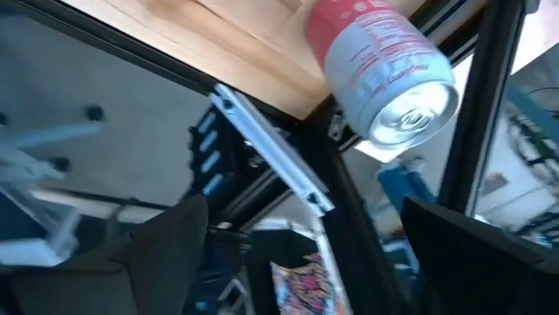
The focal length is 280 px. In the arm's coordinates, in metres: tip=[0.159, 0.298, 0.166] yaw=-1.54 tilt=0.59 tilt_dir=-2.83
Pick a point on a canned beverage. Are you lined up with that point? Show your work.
Canned beverage: at (387, 69)
Where the gripper would land: (257, 0)
Offset right in the image ≈ 0.058 m
Offset up in the image ≈ 0.005 m (measured in the arm's xy plane; from this camera angle, the point appears below the landing spot)
Image right, in the arm's axes = (cos(yaw), sin(yaw)) = (cos(-1.54), sin(-1.54)) = (0.031, -1.000)
Image up, in the arm's axes = (-sin(yaw), cos(yaw)) = (1.000, 0.031)
Move = offset right × image right + offset up × image up = 0.058 × (0.031, -1.000) + 0.005 × (1.000, 0.031) = (0.007, -0.058) m
New position = tip + move = (0.159, 0.298) + (0.007, -0.058) = (0.166, 0.240) m
Distance to move = √(0.007² + (-0.058)²) = 0.058 m
Lined up (within 0.02 m)? 0.058 ≥ 0.02, so no
